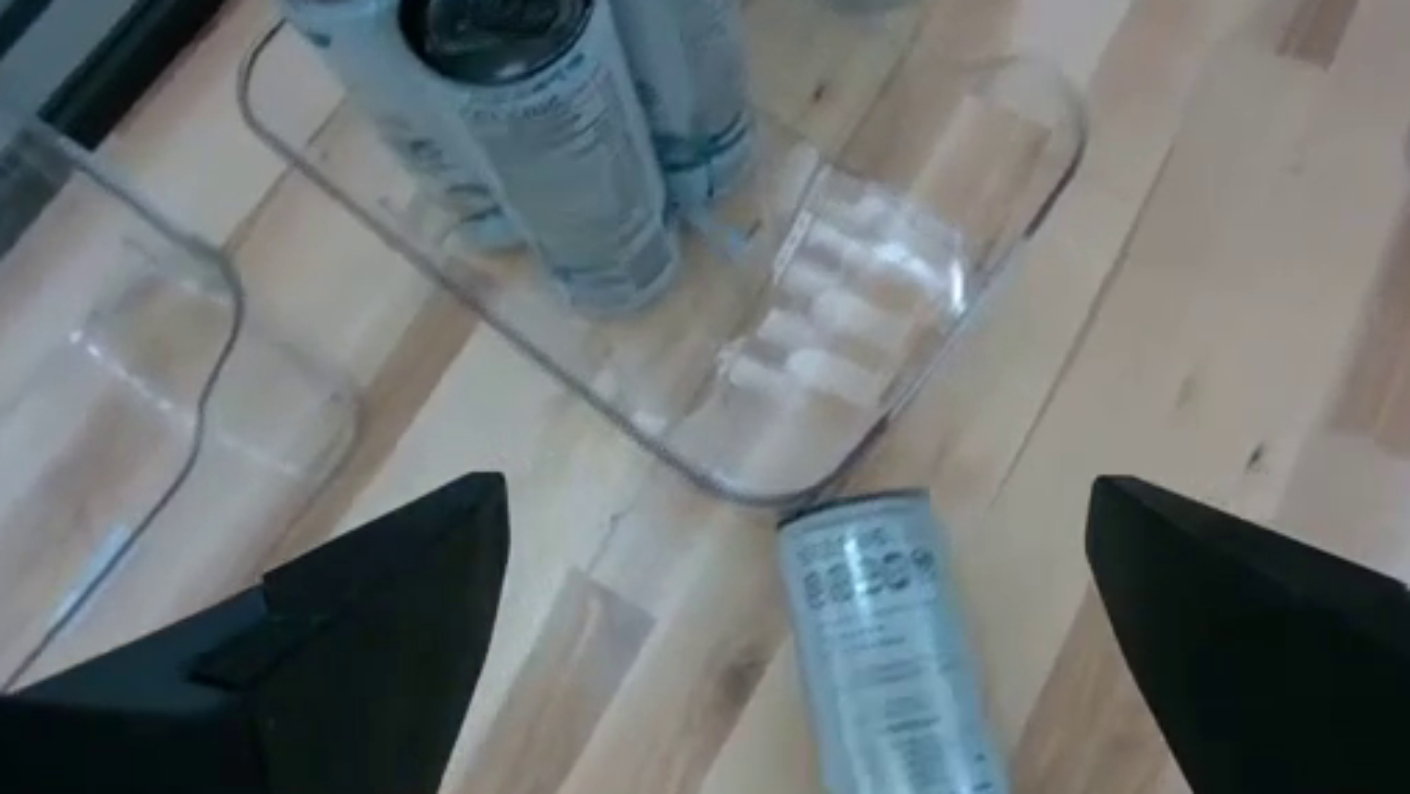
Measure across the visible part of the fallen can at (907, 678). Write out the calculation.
True size: about 5.6 cm
Edges: (808, 700), (979, 663)
Size in the image = sqrt((979 - 808)^2 + (700 - 663)^2) = 175 px
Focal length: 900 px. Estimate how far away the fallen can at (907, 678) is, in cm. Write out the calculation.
Distance from the camera = focal length * true size / size in the image = 900 * 5.6 / 175 = 28.8 cm
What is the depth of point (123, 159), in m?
0.44
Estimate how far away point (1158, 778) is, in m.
0.31
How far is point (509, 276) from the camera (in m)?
0.40
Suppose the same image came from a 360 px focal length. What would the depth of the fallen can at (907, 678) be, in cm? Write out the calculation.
Distance from the camera = focal length * true size / size in the image = 360 * 5.6 / 175 = 11.5 cm
